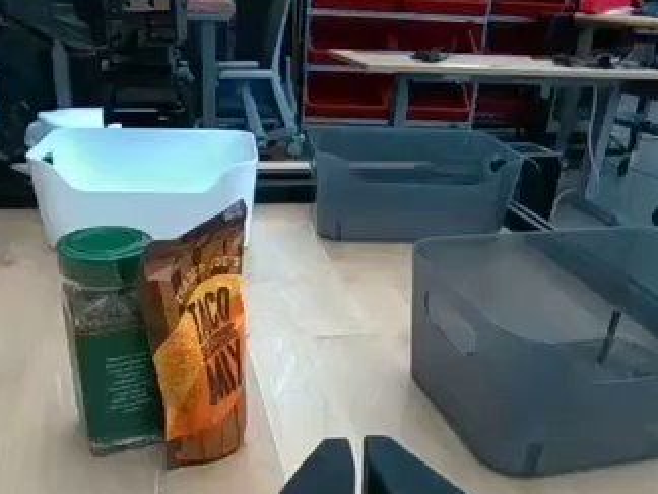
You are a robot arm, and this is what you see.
Question: To centre the green-lidded jar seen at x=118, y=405 in the frame, would a left or right pan of the camera help? Answer in JSON.
Answer: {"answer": "left"}

Question: Shifting the gripper to the camera's left: is that moving closer to the green-lidded jar? Answer in JSON.
Answer: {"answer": "yes"}

Question: With columns numbered from the left edge, is the column shift that would bring the dark grey bin seen at x=642, y=399 to the centre positive or negative? Answer in JSON.
Answer: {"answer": "negative"}

